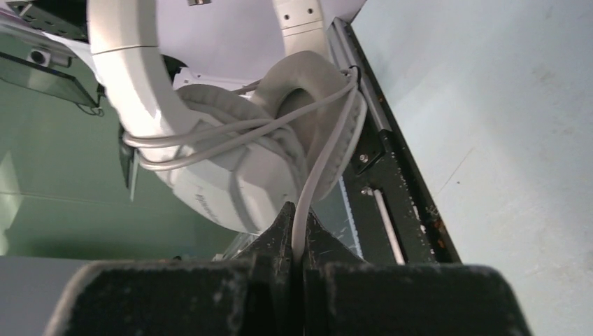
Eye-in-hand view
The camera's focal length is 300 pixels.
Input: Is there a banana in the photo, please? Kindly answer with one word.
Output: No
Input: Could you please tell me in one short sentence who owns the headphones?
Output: I can't tell from the photo who owns the headphones.
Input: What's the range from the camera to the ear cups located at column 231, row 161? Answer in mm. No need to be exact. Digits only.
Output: 155
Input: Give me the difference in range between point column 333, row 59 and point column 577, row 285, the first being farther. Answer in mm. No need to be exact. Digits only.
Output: 433
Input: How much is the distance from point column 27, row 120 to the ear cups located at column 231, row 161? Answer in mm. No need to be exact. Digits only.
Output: 1399
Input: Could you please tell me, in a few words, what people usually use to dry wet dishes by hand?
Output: A dish towel
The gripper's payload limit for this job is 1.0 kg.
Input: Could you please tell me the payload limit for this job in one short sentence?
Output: The payload limit is 1.0 kg.
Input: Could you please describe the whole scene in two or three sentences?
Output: A pair of white headphones with a pale cable wrapped around it is in view, with part of it cut off by the top edge. Dark gripper parts show at the bottom, and a plain pale surface fills the right side. The background on the left is greenish, with a dark, flat screen-like object near the edge.
